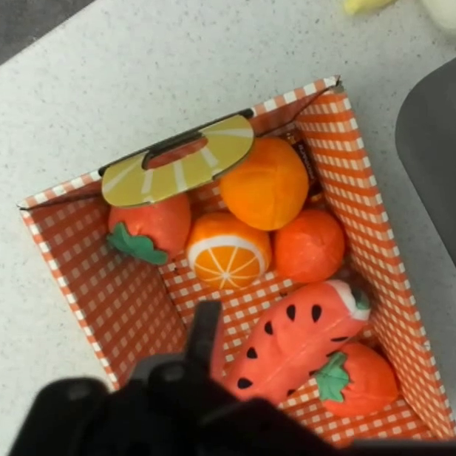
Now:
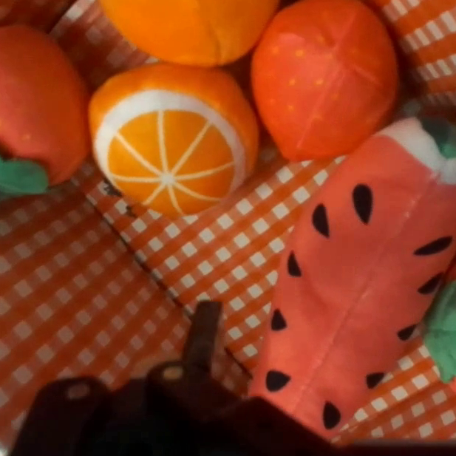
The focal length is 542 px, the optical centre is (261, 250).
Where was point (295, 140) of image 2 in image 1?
[289, 272]
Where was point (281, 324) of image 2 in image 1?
[254, 356]
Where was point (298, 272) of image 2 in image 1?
[271, 332]
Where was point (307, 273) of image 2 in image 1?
[276, 334]
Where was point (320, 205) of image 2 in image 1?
[292, 305]
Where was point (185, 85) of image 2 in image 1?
[251, 238]
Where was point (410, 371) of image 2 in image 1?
[301, 391]
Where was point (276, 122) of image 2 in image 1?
[283, 263]
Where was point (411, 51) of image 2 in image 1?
[351, 249]
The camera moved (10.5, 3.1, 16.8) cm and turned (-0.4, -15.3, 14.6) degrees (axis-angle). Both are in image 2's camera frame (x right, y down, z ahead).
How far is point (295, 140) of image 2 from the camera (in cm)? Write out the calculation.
Match in image 1: (289, 272)
Lens distortion: small
With the camera's turn undone = (289, 272) rotated by (0.4, 15.3, -14.6) degrees = (443, 242)
Disparity in x = 443 - 295 = 148 px
Pixels from centre = 443 - 261 = 182 px
Depth = (focal length * move right - pixels from centre * move ahead) / disparity = (542 * 10.5 - 182 * 16.8) / 148 = (5691 - 3057.6) / 148 = 2633.4 / 148 = 17.8 cm
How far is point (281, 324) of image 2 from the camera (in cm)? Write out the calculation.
Match in image 1: (254, 356)
Lens distortion: small
With the camera's turn undone = (254, 356) rotated by (0.4, 15.3, -14.6) degrees = (428, 336)
Disparity in x = 428 - 281 = 147 px
Pixels from centre = 428 - 261 = 167 px
Depth = (focal length * move right - pixels from centre * move ahead) / disparity = (542 * 10.5 - 167 * 16.8) / 147 = (5691 - 2805.6) / 147 = 2885.4 / 147 = 19.6 cm
